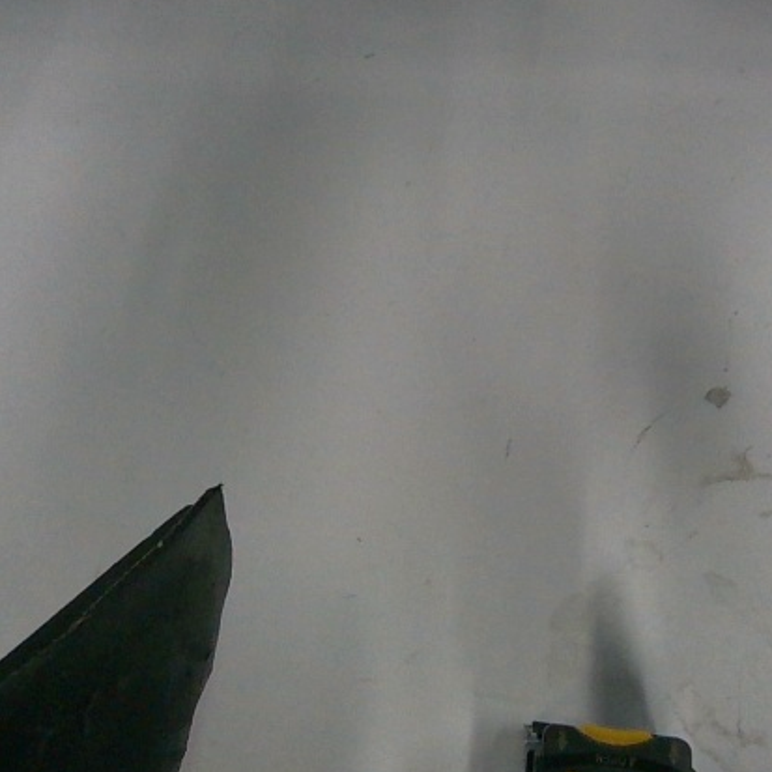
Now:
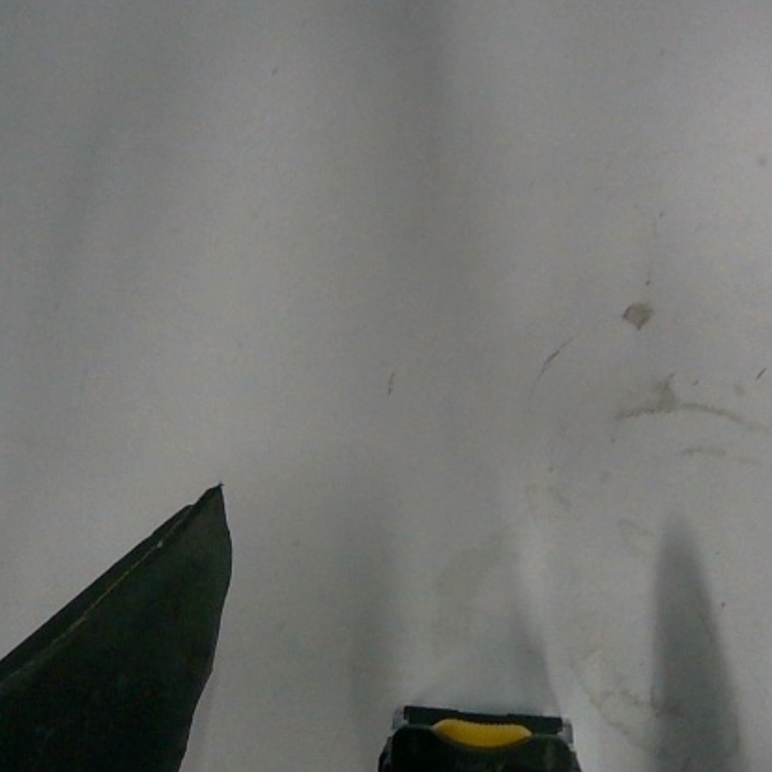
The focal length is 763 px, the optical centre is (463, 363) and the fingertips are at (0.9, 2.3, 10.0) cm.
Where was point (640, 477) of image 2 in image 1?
[723, 535]
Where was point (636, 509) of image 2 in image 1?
[721, 562]
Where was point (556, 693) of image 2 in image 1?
[655, 721]
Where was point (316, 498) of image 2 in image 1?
[443, 544]
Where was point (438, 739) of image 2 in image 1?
[581, 736]
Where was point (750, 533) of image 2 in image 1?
out of view
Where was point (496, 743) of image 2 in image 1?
[626, 742]
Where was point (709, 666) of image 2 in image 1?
out of view
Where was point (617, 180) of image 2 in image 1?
[696, 284]
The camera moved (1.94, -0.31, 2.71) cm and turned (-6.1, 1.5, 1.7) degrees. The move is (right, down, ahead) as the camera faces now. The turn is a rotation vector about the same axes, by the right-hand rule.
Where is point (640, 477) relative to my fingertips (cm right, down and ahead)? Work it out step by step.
In image 1: (723, 535)
Lens distortion: small
With the camera's turn undone = (723, 535) rotated by (6.1, -1.5, -1.7) degrees = (700, 443)
Parallax in x = 700 − 640 = 60 px
Pixels from centre = 700 − 463 = 237 px
Depth = (focal length × move right − pixels from centre × move ahead) / parallax = (763 × 1.94 − 237 × 2.71) / 60 = (1480.22 − 642.27) / 60 = 837.95 / 60 = 14.0 cm
Right of the camera = (x − centre x) × depth / focal length = (640 − 463) × 14.0 / 763 = 3.2 cm
Down from the camera = (y − centre y) × depth / focal length = (477 − 363) × 14.0 / 763 = 2.1 cm
Offset = (right, down, depth) − fingertips = (3.2, 2.1, 14.0) − (0.9, 2.3, 10.0) = (2.3, -0.2, 4.0) cm
Between the fingers? no
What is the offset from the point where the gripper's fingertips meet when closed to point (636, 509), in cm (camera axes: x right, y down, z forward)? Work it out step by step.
In image 1: (721, 562)
Lens distortion: small
With the camera's turn undone = (721, 562) rotated by (6.1, -1.5, -1.7) degrees = (698, 469)
Parallax in x = 698 − 636 = 62 px
Pixels from centre = 698 − 463 = 235 px
Depth = (focal length × move right − pixels from centre × move ahead) / parallax = (763 × 1.94 − 235 × 2.71) / 62 = (1480.22 − 636.85) / 62 = 843.37 / 62 = 13.6 cm
Right of the camera = (x − centre x) × depth / focal length = (636 − 463) × 13.6 / 763 = 3.1 cm
Down from the camera = (y − centre y) × depth / focal length = (509 − 363) × 13.6 / 763 = 2.6 cm
Offset = (right, down, depth) − fingertips = (3.1, 2.6, 13.6) − (0.9, 2.3, 10.0) = (2.2, 0.3, 3.6) cm
Between the fingers? no
